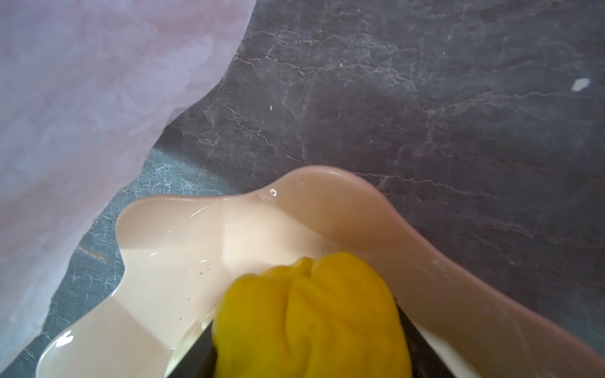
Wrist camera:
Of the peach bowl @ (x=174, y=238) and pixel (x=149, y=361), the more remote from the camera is pixel (x=149, y=361).
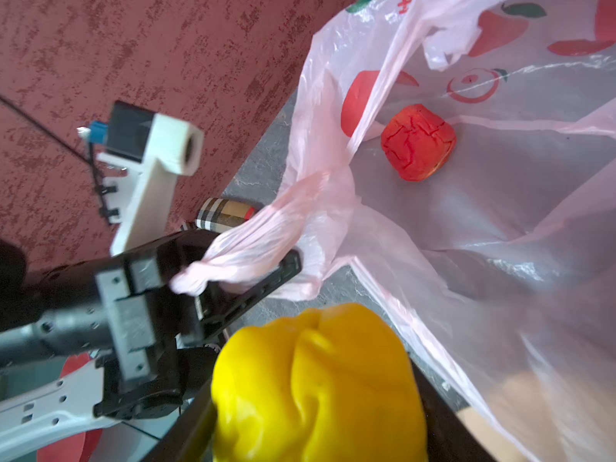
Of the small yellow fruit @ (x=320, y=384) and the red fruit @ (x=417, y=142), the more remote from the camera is the red fruit.
